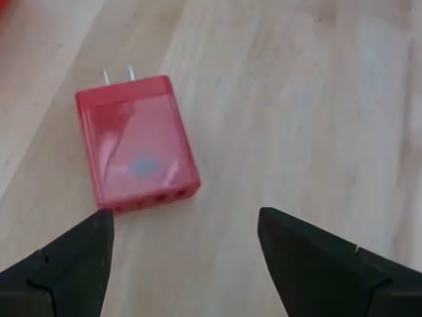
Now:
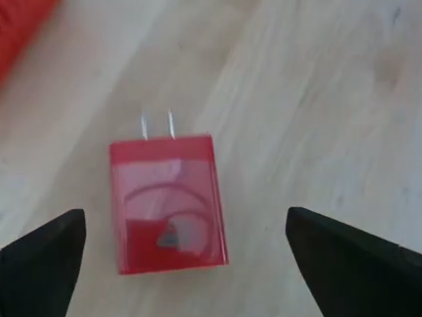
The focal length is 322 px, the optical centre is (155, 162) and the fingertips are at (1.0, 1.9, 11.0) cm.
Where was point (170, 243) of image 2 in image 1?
[143, 171]
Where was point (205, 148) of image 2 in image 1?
[163, 85]
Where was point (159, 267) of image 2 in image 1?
[135, 193]
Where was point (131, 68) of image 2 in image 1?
[89, 37]
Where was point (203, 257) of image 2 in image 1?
[176, 180]
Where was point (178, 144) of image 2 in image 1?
[138, 84]
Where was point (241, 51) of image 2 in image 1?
[190, 10]
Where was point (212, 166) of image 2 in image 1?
[172, 100]
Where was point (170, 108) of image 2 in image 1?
[130, 63]
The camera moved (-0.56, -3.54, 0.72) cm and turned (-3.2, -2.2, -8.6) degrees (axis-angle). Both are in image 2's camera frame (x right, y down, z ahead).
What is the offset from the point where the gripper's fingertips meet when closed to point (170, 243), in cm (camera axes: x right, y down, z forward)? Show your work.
In image 1: (143, 171)
Lens distortion: small
Corrected for the turn = (143, 171) rotated by (3.2, 2.2, 8.6) degrees = (155, 152)
Parallax in y = 152 - 243 = -91 px
Pixels from centre = 152 - 162 = -10 px
Depth = (focal length × move down - pixels from centre × move ahead) / parallax = (322 × (-3.54) - (-10) × 0.72) / (-91) = (-1139.88 - (-7.2)) / (-91) = -1132.68 / (-91) = 12.4 cm
Right of the camera = (x - centre x) × depth / focal length = (170 - 155) × 12.4 / 322 = 0.6 cm
Down from the camera = (y - centre y) × depth / focal length = (243 - 162) × 12.4 / 322 = 3.1 cm
Offset = (right, down, depth) - fingertips = (0.6, 3.1, 12.4) - (1.0, 1.9, 11.0) = (-0.4, 1.2, 1.4) cm
Would the fingertips close on that exact spot? maybe
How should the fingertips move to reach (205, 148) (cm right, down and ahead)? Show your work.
In image 1: (163, 85)
Lens distortion: small
Corrected for the turn = (163, 85) rotated by (3.2, 2.2, 8.6) degrees = (189, 69)
Parallax in y = 69 - 148 = -79 px
Pixels from centre = 69 - 162 = -93 px
Depth = (focal length × move down - pixels from centre × move ahead) / parallax = (322 × (-3.54) - (-93) × 0.72) / (-79) = (-1139.88 - (-66.96)) / (-79) = -1072.92 / (-79) = 13.6 cm
Right of the camera = (x - centre x) × depth / focal length = (205 - 155) × 13.6 / 322 = 2.1 cm
Down from the camera = (y - centre y) × depth / focal length = (148 - 162) × 13.6 / 322 = -0.6 cm
Offset = (right, down, depth) - fingertips = (2.1, -0.6, 13.6) - (1.0, 1.9, 11.0) = (1.1, -2.5, 2.6) cm
Would the fingertips close on that exact spot? no
